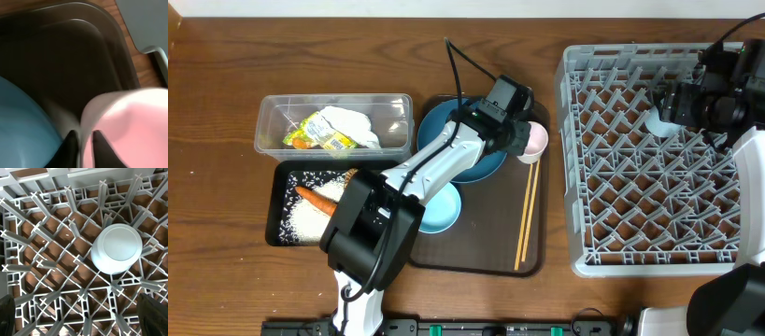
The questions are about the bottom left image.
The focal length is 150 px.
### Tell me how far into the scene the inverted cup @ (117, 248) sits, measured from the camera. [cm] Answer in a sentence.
The inverted cup @ (117, 248) sits about 18.9cm away.

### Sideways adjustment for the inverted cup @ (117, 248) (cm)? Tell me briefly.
From here, 4.9cm to the right.

